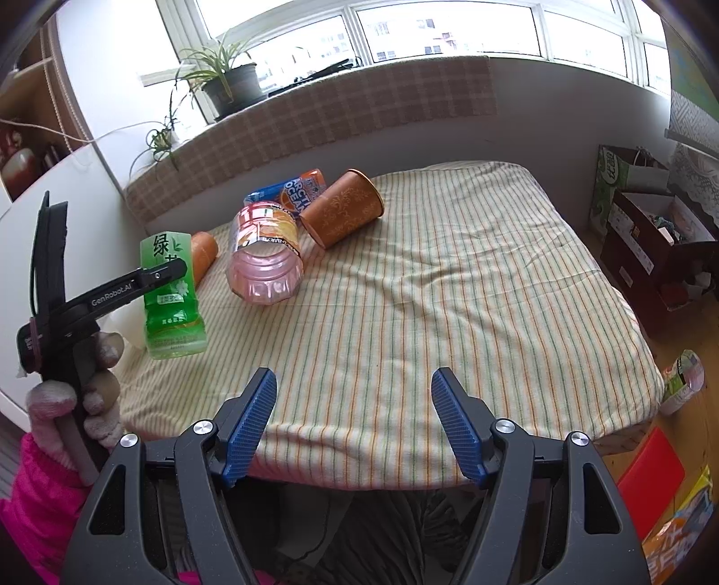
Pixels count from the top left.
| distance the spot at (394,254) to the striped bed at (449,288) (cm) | 7.8 |
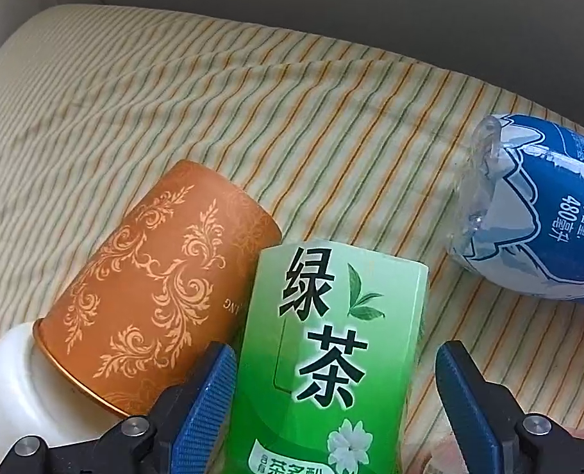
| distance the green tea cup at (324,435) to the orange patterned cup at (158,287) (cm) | 6.5 |
